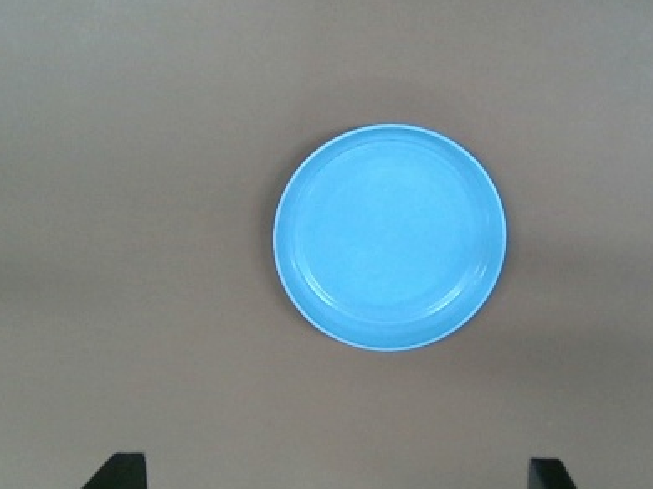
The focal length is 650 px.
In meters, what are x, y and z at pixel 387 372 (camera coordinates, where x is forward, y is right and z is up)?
(0.599, 0.057, -0.118)

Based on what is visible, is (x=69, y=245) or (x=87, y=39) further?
(x=69, y=245)

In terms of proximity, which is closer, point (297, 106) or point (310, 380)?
point (297, 106)

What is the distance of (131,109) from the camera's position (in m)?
0.550

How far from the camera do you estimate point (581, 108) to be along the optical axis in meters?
0.536

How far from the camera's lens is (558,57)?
52.7cm

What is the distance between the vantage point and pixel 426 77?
53.5 cm

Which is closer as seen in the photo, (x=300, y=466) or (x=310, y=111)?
(x=310, y=111)

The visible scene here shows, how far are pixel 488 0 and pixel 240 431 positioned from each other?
1.450 ft

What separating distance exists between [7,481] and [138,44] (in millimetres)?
422

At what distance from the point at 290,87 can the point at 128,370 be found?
0.963ft

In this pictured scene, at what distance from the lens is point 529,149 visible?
54.6cm

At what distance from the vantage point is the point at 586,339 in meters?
0.586

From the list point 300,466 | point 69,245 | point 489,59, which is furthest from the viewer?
point 300,466

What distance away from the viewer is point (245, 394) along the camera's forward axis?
0.608m

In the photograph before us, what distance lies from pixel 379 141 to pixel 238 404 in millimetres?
274

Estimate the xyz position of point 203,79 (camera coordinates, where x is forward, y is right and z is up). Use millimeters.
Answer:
(542, -100, 136)

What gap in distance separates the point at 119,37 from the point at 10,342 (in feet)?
0.938

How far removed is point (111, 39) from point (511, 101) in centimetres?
33.3

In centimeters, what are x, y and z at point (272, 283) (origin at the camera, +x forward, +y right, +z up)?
(58.2, -4.7, -3.5)

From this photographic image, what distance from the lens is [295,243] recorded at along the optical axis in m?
0.560

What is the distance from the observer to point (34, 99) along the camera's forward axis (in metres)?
0.551

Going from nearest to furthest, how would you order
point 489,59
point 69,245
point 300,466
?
point 489,59
point 69,245
point 300,466
